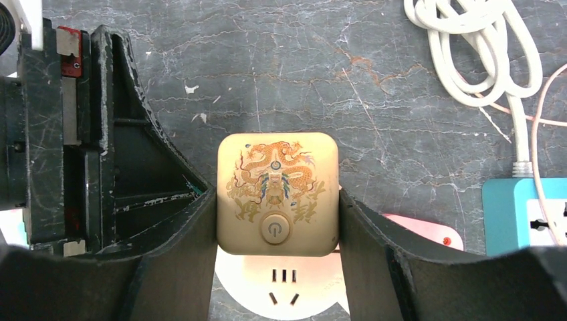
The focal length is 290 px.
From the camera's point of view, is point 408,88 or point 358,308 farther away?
point 408,88
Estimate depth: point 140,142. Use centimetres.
about 14 cm
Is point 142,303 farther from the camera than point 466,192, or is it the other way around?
point 466,192
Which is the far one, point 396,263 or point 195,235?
point 195,235
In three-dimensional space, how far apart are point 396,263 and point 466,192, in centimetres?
about 19 cm
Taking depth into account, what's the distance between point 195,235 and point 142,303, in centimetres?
about 4 cm
